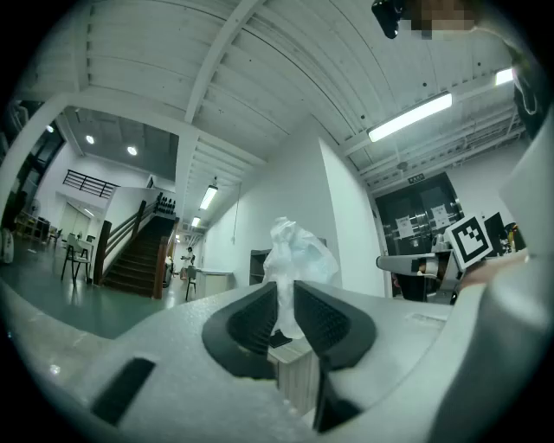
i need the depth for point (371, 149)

183 cm

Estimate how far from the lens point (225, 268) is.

238 cm

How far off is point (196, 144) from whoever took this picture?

174 cm

